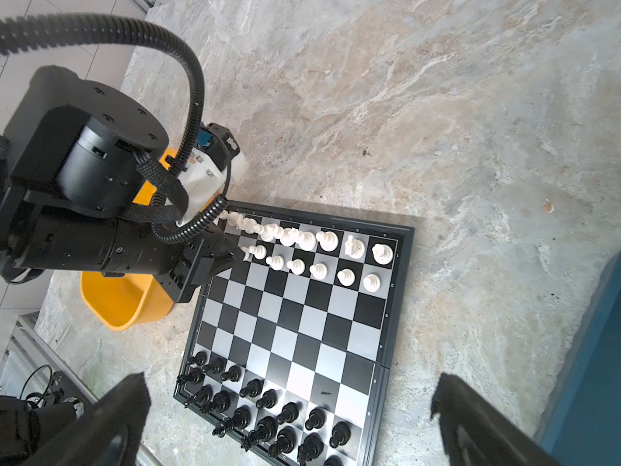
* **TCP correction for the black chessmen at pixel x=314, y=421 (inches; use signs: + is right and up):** [1, -8]
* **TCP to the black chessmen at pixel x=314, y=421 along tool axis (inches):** 4
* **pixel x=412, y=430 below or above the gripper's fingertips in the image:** below
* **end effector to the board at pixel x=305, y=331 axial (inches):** 7
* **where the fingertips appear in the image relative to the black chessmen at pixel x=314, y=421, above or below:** above
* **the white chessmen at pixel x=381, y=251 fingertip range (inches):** 8
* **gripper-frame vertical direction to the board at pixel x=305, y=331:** down
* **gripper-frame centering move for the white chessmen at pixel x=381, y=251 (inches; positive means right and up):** [3, -2]
